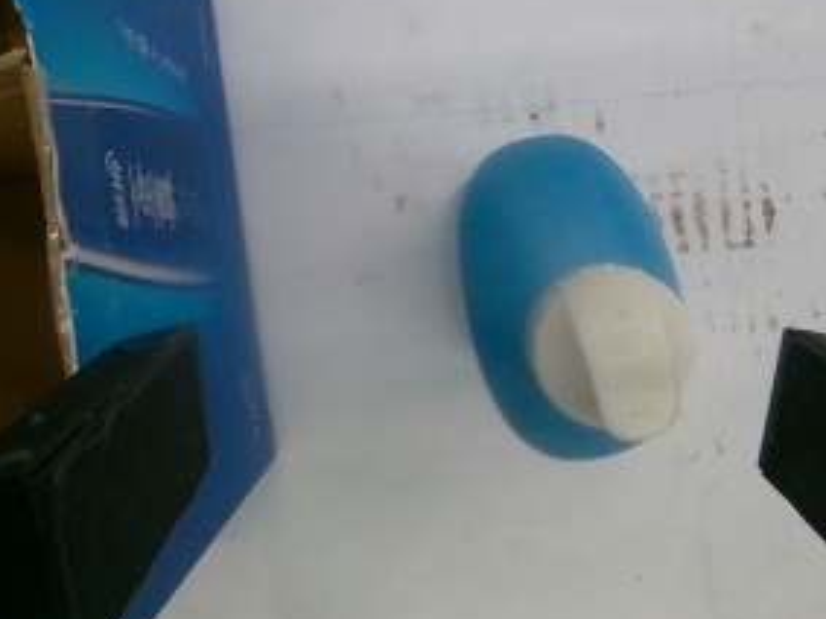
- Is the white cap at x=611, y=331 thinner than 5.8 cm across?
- yes
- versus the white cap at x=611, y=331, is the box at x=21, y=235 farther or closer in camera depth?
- farther
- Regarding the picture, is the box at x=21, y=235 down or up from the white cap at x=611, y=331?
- up
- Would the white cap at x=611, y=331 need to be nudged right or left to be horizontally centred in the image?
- left
